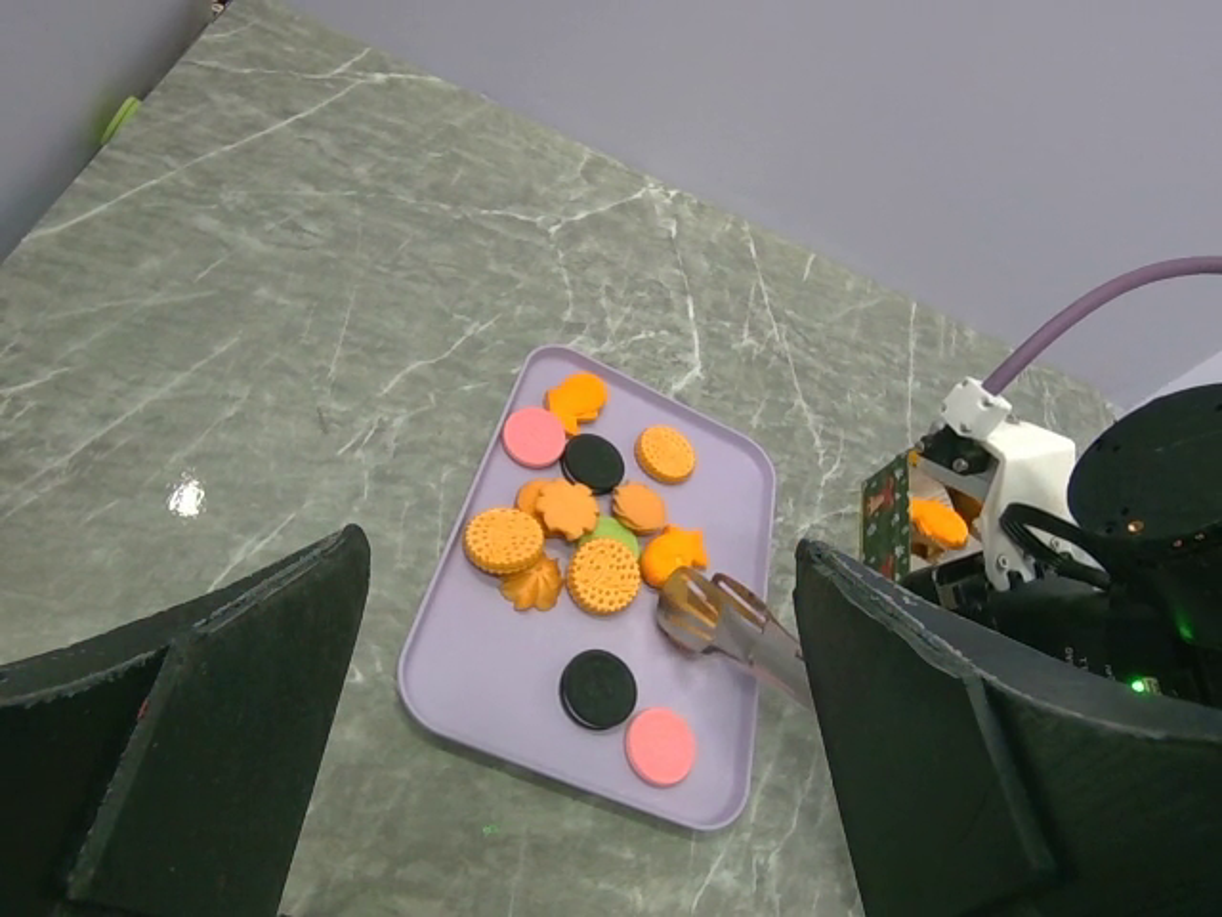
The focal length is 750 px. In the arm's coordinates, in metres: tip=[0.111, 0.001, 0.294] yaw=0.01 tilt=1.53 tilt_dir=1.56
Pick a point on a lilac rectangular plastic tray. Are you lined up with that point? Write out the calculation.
Lilac rectangular plastic tray: at (476, 707)
Spot straight below the gripper: (338, 820)
Error right in the image ~ 0.061 m
Error up in the image ~ 0.062 m
Image right, in the arm's axes = (cos(yaw), sin(yaw)) = (cos(0.01), sin(0.01)) = (1.000, 0.010)
Image up, in the arm's axes = (-sin(yaw), cos(yaw)) = (-0.010, 1.000)
Move = error right * image right + error up * image up = 0.061 * (1.000, 0.010) + 0.062 * (-0.010, 1.000) = (0.060, 0.063) m
New position = tip + move = (0.111, 0.001) + (0.060, 0.063) = (0.171, 0.064) m
Length of the move = sqrt(0.060**2 + 0.063**2) = 0.087 m
Lined up (within 0.02 m)? 0.087 >= 0.02, so no
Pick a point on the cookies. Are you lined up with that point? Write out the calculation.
Cookies: at (569, 507)
Spot straight below the gripper: (338, 820)
Error right in the image ~ 0.100 m
Error up in the image ~ 0.192 m
Image right, in the arm's axes = (cos(yaw), sin(yaw)) = (cos(0.01), sin(0.01)) = (1.000, 0.010)
Image up, in the arm's axes = (-sin(yaw), cos(yaw)) = (-0.010, 1.000)
Move = error right * image right + error up * image up = 0.100 * (1.000, 0.010) + 0.192 * (-0.010, 1.000) = (0.098, 0.193) m
New position = tip + move = (0.111, 0.001) + (0.098, 0.193) = (0.209, 0.194) m
Length of the move = sqrt(0.098**2 + 0.193**2) = 0.216 m
Lined up (within 0.02 m)? 0.216 >= 0.02, so no
